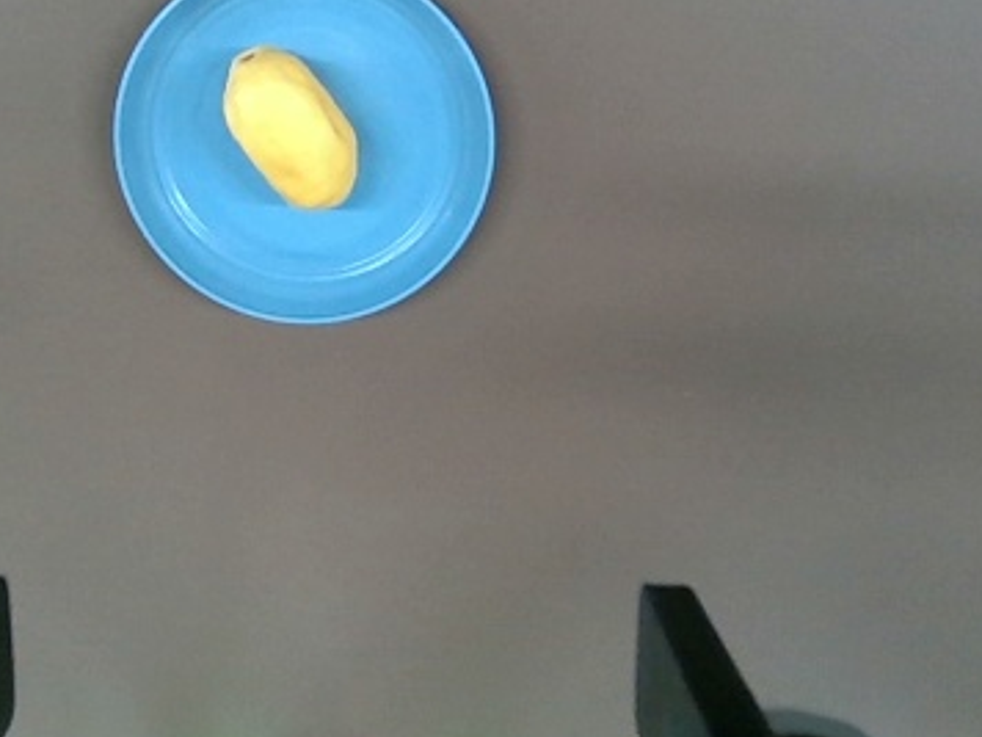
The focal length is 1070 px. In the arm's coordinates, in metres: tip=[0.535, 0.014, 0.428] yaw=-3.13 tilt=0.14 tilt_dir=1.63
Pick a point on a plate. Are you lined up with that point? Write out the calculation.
Plate: at (393, 62)
Going straight down, the gripper lands at: (370, 130)
Offset right in the picture ≈ 0.012 m
Offset up in the picture ≈ 0.036 m
Picture right, in the arm's axes = (cos(yaw), sin(yaw)) = (cos(-3.13), sin(-3.13)) = (-1.000, -0.012)
Picture up, in the arm's axes = (-sin(yaw), cos(yaw)) = (0.012, -1.000)
Move = offset right × picture right + offset up × picture up = 0.012 × (-1.000, -0.012) + 0.036 × (0.012, -1.000) = (-0.012, -0.036) m
New position = tip + move = (0.535, 0.014) + (-0.012, -0.036) = (0.523, -0.022) m
Distance to move = √((-0.012)² + (-0.036)²) = 0.038 m
Lined up (within 0.02 m)? 0.038 ≥ 0.02, so no
